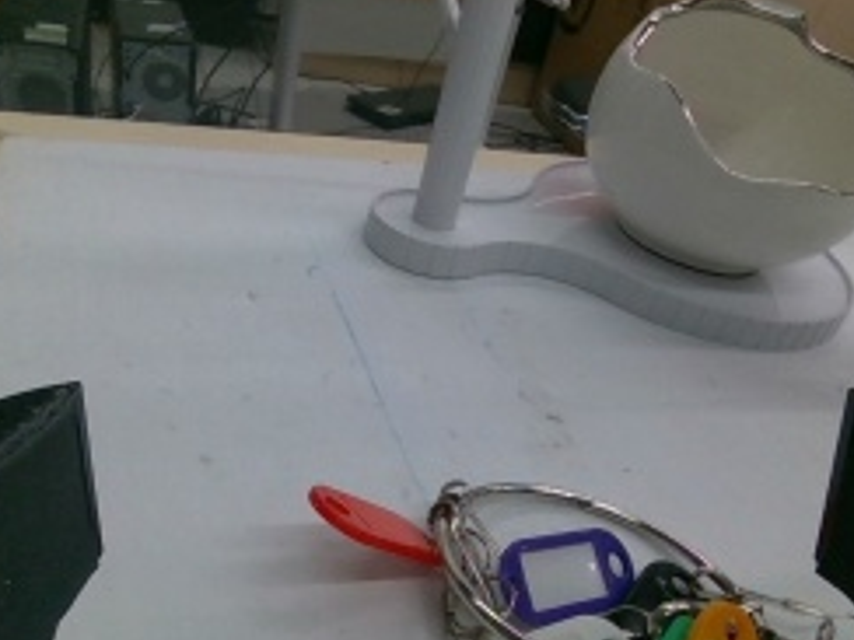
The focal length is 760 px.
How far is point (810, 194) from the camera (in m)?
0.303
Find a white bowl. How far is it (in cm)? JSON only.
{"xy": [743, 120], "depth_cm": 39.3}
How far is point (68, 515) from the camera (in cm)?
8.0
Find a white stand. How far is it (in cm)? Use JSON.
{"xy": [463, 113], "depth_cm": 31.3}
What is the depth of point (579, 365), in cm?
30.1
